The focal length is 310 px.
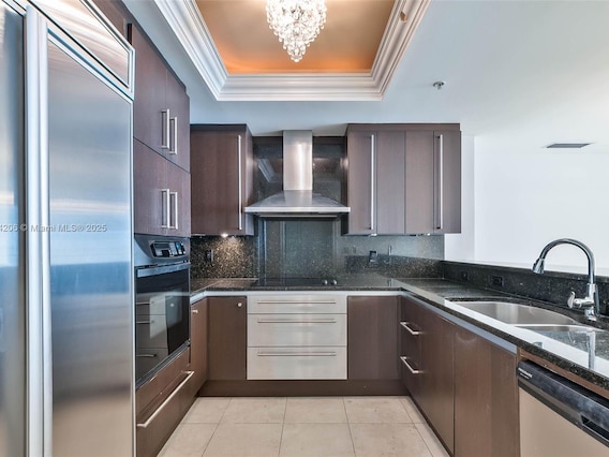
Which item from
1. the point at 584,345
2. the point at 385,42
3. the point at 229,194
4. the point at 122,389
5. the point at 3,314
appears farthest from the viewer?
the point at 229,194

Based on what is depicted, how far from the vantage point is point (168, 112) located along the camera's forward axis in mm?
1777

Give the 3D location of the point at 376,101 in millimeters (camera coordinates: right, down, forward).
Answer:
(534, -934, 2290)

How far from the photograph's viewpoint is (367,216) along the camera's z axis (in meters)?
2.81

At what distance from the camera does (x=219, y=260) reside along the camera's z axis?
3.14 meters

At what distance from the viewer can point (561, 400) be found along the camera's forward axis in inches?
34.4

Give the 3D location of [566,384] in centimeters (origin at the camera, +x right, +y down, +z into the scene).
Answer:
(75, 45, 88)

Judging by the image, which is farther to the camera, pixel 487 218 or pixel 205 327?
pixel 487 218

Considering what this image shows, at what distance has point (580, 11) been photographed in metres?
1.38

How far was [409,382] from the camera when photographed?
2277 mm

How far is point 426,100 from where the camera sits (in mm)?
2294

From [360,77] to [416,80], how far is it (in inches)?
15.7

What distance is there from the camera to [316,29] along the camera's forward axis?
60.2 inches

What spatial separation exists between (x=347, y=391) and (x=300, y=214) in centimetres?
157

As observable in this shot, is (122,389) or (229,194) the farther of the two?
(229,194)

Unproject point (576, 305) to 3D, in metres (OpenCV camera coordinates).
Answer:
(1.25, 0.35, 1.41)

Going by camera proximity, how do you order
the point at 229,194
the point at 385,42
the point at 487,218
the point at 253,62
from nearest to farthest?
the point at 385,42, the point at 253,62, the point at 229,194, the point at 487,218

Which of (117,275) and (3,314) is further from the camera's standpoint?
(117,275)

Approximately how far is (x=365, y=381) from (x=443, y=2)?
2489 mm

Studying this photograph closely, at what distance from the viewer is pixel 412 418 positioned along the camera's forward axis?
216 cm

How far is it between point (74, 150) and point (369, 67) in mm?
2038

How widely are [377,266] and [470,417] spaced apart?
1.76 metres

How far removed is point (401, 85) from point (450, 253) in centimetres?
189
